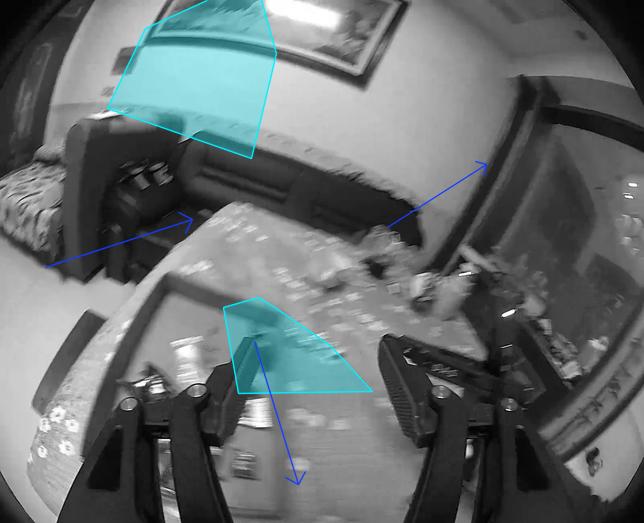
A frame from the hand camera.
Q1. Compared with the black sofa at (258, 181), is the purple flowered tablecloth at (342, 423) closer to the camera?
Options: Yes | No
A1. Yes

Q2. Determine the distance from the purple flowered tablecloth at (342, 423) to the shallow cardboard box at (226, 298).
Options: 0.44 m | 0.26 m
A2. 0.26 m

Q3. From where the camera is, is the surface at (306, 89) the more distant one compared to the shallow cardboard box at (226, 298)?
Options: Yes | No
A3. Yes

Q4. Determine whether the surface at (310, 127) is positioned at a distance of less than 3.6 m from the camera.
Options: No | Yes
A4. Yes

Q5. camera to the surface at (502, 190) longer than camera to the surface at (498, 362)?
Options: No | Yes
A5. Yes

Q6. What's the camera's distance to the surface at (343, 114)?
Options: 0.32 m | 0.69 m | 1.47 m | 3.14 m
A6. 1.47 m

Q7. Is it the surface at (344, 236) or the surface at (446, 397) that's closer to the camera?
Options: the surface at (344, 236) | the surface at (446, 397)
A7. the surface at (446, 397)

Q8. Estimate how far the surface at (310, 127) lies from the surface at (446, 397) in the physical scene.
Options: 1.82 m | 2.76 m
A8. 1.82 m

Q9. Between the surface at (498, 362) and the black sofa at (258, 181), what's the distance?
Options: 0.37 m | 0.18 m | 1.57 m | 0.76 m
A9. 1.57 m

